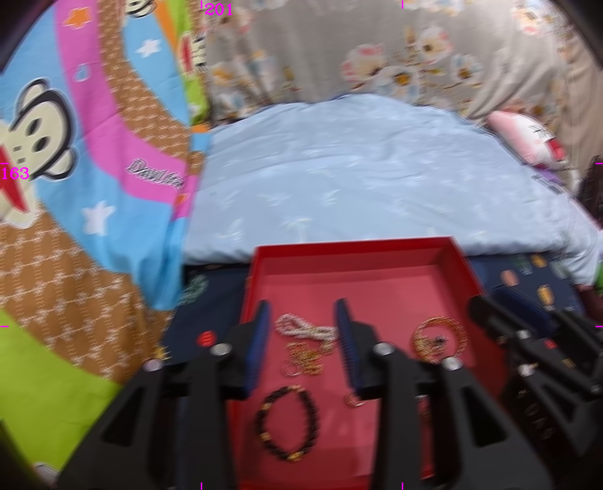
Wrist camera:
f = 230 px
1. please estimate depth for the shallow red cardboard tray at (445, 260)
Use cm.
25.5
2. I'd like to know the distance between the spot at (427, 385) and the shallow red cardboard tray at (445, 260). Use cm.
24.1
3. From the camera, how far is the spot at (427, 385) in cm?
6.0
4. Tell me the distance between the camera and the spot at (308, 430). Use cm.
15.0
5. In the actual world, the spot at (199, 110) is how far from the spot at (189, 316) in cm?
68.2
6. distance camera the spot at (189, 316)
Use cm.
24.7
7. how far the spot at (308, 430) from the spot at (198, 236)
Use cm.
26.6
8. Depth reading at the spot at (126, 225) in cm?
25.2
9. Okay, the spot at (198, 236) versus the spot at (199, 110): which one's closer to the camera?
spot at (198, 236)
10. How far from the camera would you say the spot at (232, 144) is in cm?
56.3
